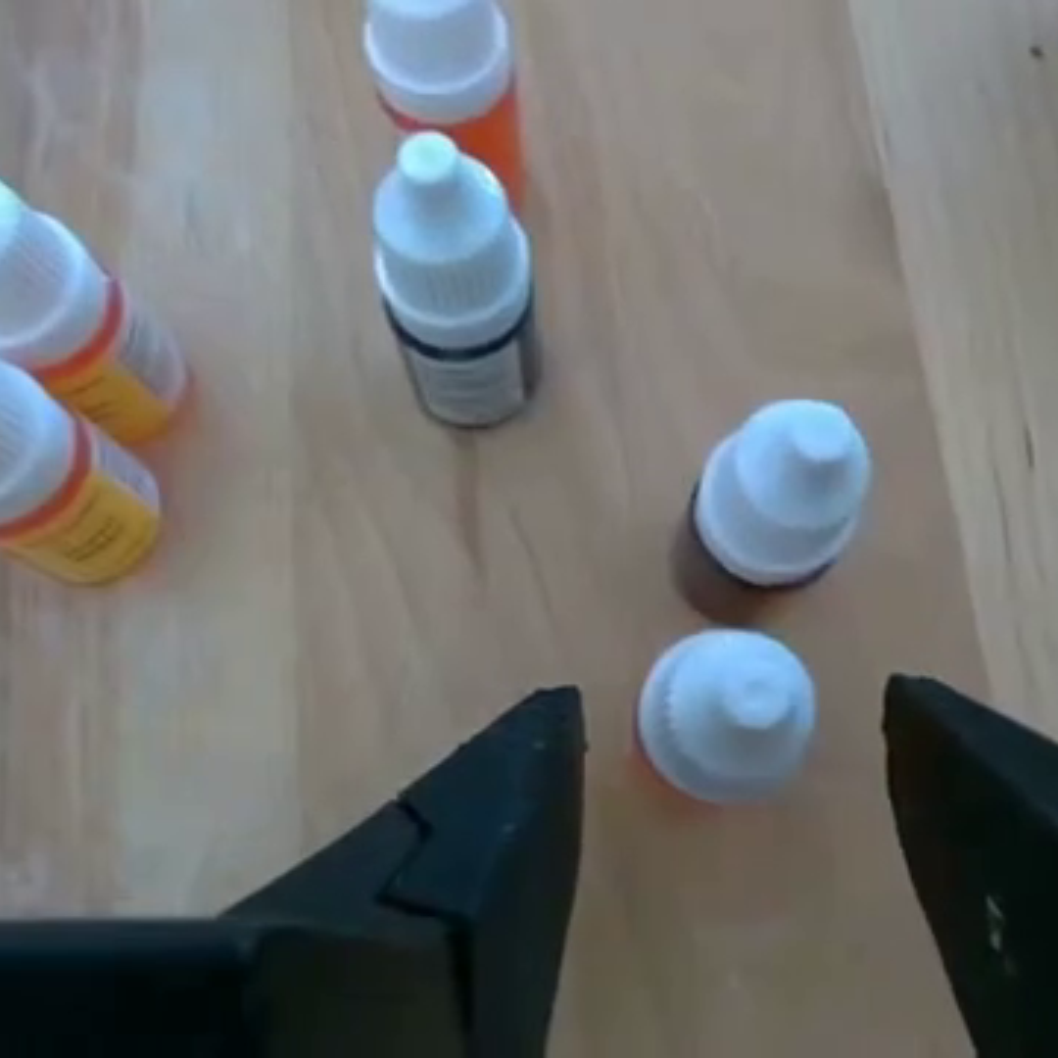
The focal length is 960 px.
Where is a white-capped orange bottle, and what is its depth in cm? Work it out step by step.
Pixel: (724, 715)
Edges: (639, 717), (815, 717)
Size in the image = 815 - 639 = 176 px
Actual size ~ 2.2 cm
Depth = focal length * actual size / size in the image = 960 * 2.2 / 176 = 12.0 cm
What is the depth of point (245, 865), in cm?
12.3
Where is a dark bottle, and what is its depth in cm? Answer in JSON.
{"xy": [777, 498], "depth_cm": 9.5}
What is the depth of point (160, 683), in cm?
12.9
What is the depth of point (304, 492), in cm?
13.7
